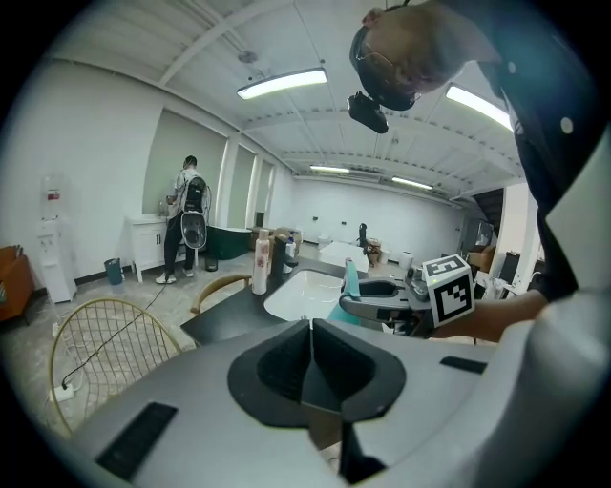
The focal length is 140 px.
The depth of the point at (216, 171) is 252.5 cm.
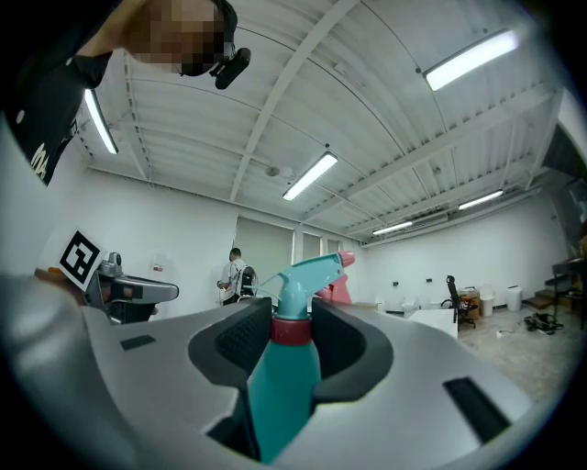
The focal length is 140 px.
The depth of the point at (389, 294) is 372.3 cm.
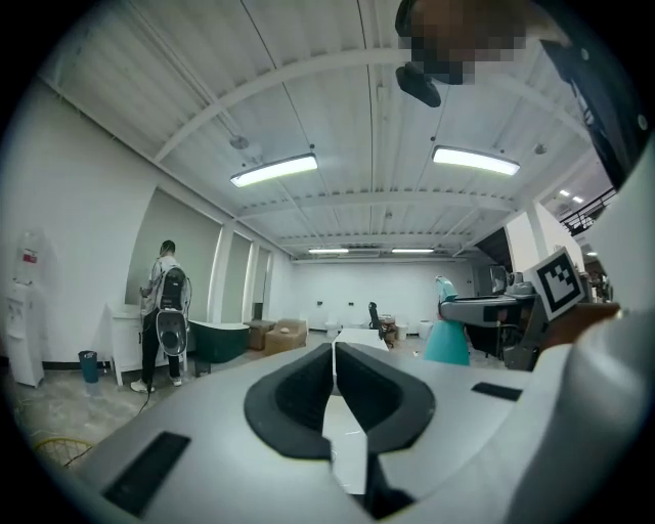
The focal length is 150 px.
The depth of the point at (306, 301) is 504.4 cm.
